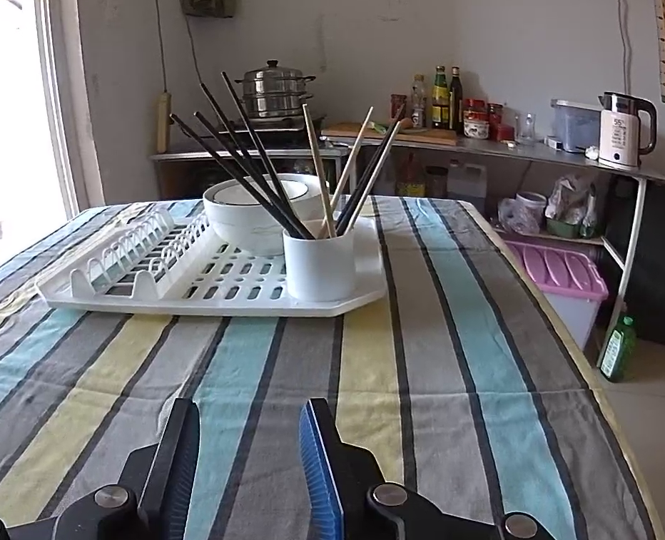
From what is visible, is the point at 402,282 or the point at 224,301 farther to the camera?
the point at 402,282

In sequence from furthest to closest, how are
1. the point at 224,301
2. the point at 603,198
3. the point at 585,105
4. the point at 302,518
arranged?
the point at 603,198 > the point at 585,105 > the point at 224,301 > the point at 302,518

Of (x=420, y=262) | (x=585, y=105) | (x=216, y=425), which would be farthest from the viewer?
(x=585, y=105)

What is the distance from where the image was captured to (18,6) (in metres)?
1.816

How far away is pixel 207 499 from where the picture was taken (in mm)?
215

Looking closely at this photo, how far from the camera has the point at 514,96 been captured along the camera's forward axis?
1.563 meters

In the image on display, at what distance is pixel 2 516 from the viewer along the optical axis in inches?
6.85

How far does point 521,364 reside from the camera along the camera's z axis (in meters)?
0.336

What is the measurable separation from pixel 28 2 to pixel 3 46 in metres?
1.518

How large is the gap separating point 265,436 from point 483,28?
1.766 m

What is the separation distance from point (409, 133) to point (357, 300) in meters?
1.087

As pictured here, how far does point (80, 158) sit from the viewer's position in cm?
127.4

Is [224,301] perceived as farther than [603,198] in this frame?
No

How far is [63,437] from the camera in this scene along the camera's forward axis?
24.5cm

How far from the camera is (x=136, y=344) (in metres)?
0.359

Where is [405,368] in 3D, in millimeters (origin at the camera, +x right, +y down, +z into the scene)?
(59, 75, 335)

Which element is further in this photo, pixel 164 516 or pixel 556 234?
pixel 556 234

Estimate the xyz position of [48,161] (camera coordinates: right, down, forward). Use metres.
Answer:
(-0.963, -0.402, 1.262)

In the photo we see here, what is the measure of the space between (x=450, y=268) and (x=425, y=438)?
10.82 inches

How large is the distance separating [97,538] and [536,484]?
253mm

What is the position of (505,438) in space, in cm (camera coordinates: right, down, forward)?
(12.0, 10.8, 26.3)

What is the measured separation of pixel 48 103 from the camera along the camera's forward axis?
116.2cm

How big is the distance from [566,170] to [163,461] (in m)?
1.797
